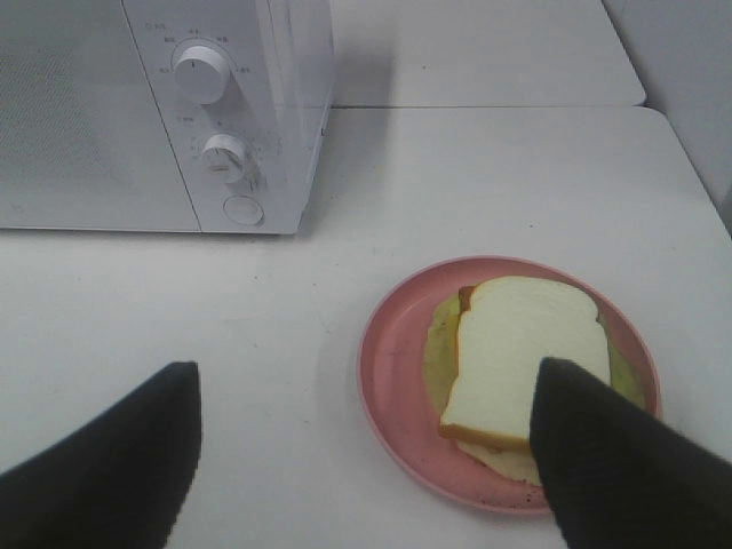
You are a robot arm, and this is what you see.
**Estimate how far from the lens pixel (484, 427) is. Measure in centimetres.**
Around 35.8 cm.

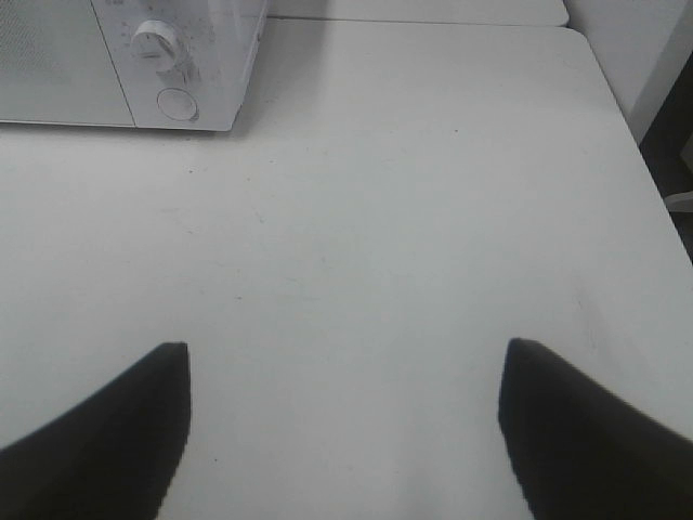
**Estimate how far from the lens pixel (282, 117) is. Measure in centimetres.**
Around 56.3 cm.

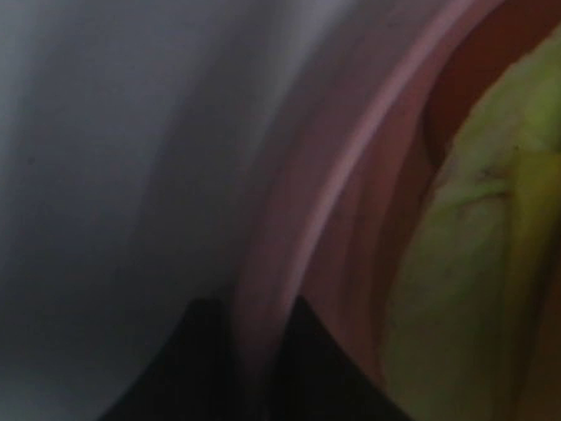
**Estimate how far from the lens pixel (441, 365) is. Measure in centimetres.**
Around 13.3 cm.

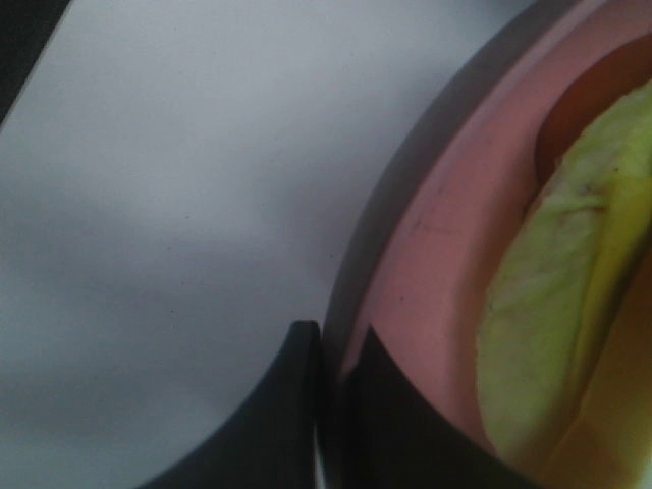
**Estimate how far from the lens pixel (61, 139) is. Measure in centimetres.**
Around 18.9 cm.

